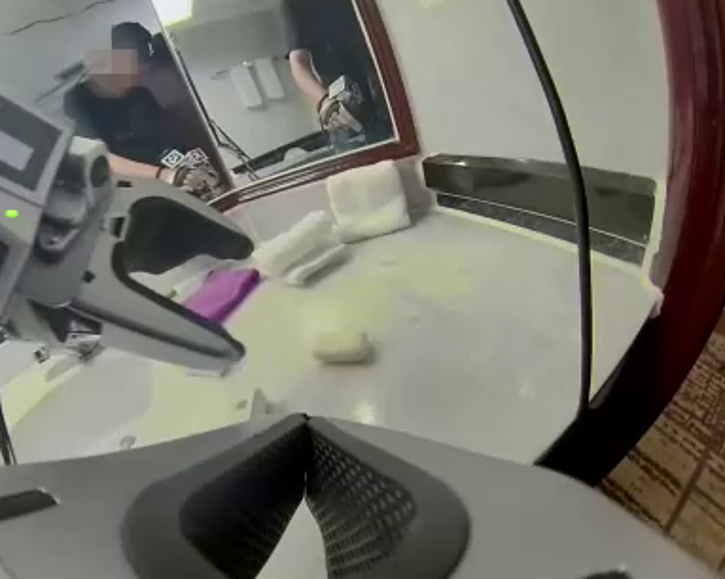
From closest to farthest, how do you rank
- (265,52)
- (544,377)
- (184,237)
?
(184,237), (544,377), (265,52)

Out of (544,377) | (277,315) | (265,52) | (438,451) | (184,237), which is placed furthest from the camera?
(265,52)

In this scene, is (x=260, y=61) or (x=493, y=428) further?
(x=260, y=61)

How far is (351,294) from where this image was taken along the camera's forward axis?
0.369 m

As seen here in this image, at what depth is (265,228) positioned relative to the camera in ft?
1.924

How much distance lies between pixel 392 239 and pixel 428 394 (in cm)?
28.2

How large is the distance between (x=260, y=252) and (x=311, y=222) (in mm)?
95

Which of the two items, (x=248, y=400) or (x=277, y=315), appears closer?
(x=248, y=400)

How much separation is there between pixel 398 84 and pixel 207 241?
0.393 metres

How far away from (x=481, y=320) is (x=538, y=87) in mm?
249

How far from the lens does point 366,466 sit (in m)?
0.072

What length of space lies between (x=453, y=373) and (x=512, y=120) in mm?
289

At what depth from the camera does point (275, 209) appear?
1.811 feet

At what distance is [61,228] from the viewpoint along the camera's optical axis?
0.087m

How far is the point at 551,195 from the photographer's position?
0.302 m

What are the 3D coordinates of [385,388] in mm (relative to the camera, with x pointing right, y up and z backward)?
(21, -86, -244)

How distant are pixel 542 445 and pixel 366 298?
0.236 meters

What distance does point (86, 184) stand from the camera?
96 millimetres

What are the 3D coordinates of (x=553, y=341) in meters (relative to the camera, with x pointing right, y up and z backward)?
(0.165, -0.046, -0.230)

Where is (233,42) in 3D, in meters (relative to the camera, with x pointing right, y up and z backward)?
(-0.953, 1.987, -1.652)

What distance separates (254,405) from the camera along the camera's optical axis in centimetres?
22.7

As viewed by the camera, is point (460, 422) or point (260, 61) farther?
point (260, 61)

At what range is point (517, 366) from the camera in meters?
0.224
